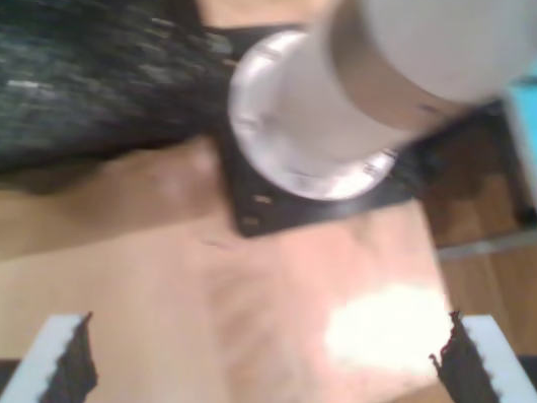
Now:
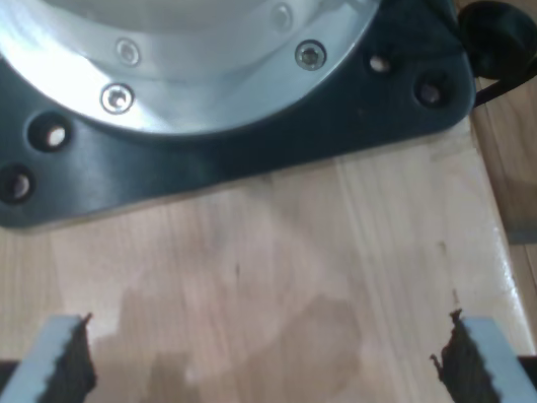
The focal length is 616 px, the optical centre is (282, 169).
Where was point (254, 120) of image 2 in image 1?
[352, 196]
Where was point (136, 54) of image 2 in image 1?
[313, 167]
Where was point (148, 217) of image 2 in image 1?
[303, 236]
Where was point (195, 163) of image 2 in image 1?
[323, 213]
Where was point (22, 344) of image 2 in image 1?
[257, 290]
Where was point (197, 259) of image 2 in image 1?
[324, 254]
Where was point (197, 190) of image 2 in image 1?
[322, 224]
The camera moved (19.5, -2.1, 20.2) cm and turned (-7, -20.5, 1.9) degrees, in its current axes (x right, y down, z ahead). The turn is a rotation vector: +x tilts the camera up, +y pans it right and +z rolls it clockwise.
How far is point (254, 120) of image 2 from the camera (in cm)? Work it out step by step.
In image 1: (352, 196)
Lens distortion: small
Without the rotation = (352, 196) rotated by (7, 20.5, -1.9) degrees = (596, 112)
Shift in x = 596 - 254 = 342 px
Pixels from centre = 596 - 282 = 314 px
Depth = (focal length * move right - pixels from centre * move ahead) / shift = (616 * 19.5 - 314 * 20.2) / 342 = (12012 - 6342.8) / 342 = 5669.2 / 342 = 16.6 cm
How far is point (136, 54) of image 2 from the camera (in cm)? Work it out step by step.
In image 1: (313, 167)
Lens distortion: small
Without the rotation = (313, 167) rotated by (7, 20.5, -1.9) degrees = (548, 82)
Shift in x = 548 - 136 = 412 px
Pixels from centre = 548 - 282 = 266 px
Depth = (focal length * move right - pixels from centre * move ahead) / shift = (616 * 19.5 - 266 * 20.2) / 412 = (12012 - 5373.2) / 412 = 6638.8 / 412 = 16.1 cm
